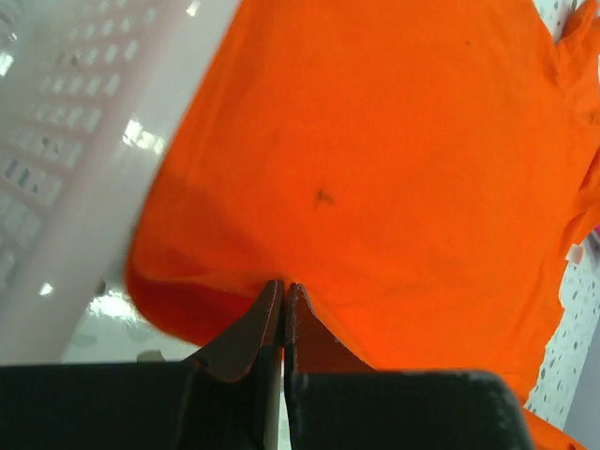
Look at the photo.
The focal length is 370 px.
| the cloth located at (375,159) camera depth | 26.5 centimeters |
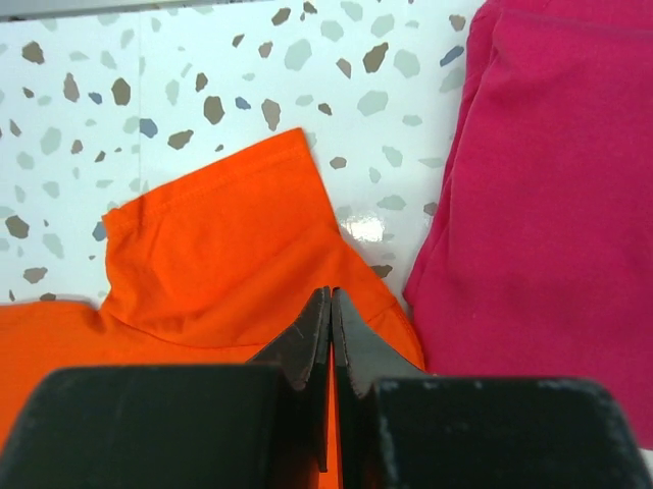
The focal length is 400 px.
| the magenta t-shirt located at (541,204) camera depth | 19.6 centimeters |
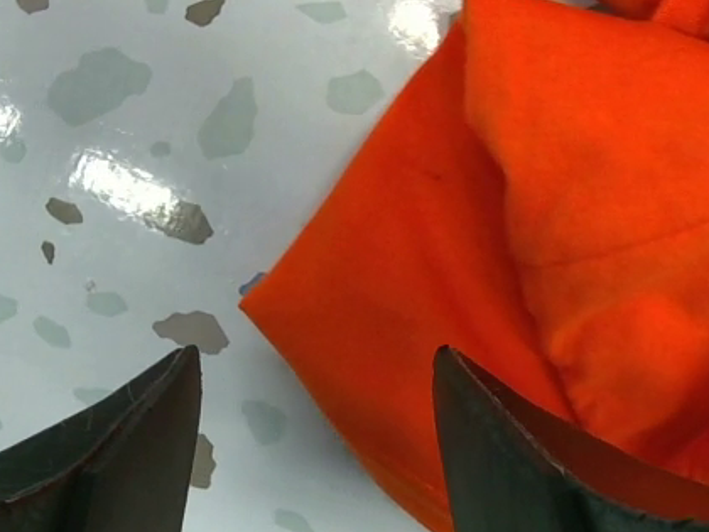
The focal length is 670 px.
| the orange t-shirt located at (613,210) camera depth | 13.3 centimeters |
